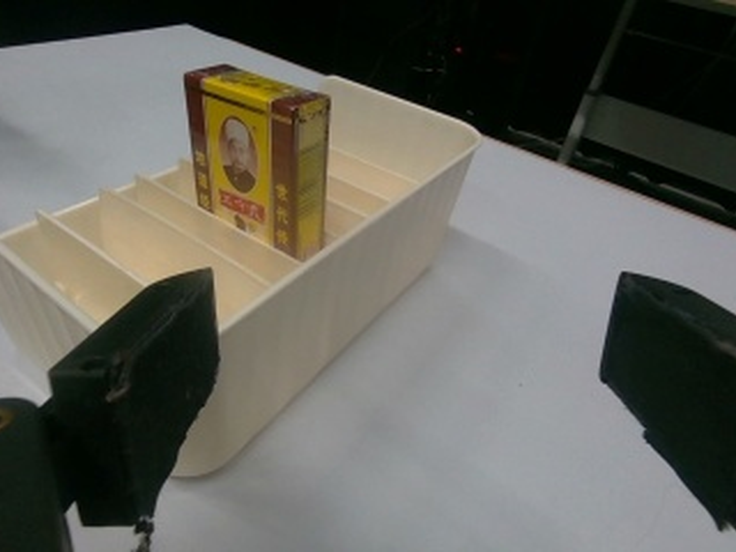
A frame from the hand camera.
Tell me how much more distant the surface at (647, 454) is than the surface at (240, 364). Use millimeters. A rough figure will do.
85 millimeters.
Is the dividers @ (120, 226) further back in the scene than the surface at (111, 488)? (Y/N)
Y.
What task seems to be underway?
The gripper seems to be placing a small box into a divided container or taking it out.
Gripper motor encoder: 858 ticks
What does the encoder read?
858 ticks
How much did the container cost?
Can't tell from the photo.
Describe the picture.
Two dark gripper fingers frame a cream divided container on a white surface, with a yellow and brown box bearing a portrait standing in it.
